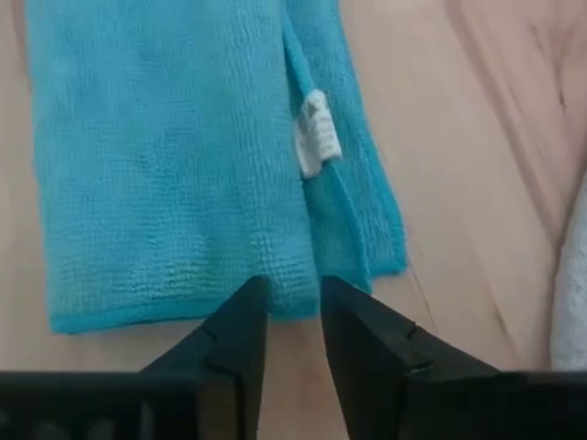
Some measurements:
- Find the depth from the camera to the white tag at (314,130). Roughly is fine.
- Approx. 12 cm.
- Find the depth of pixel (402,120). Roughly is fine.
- Approx. 14 cm.
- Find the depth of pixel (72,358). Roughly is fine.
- Approx. 12 cm.
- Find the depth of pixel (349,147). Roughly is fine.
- Approx. 13 cm.
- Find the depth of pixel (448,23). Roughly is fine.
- Approx. 15 cm.
